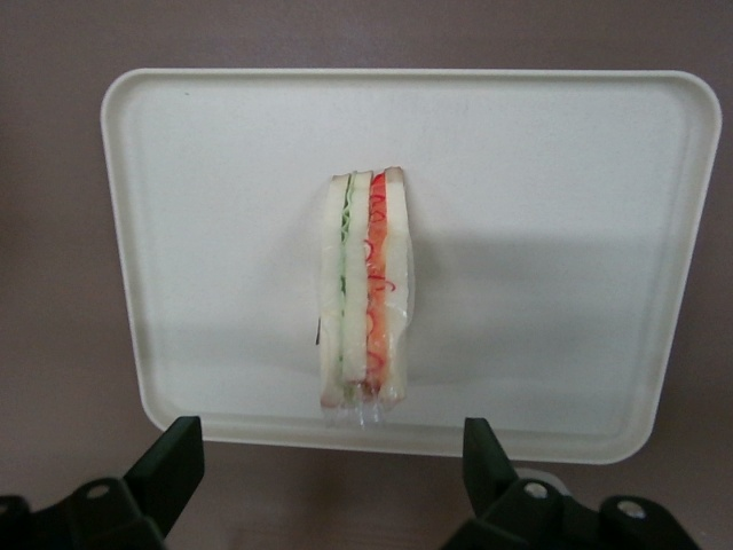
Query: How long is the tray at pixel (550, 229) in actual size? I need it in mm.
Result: 385
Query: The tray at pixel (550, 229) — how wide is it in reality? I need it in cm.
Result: 27.0
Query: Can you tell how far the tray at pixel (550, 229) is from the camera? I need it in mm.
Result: 291
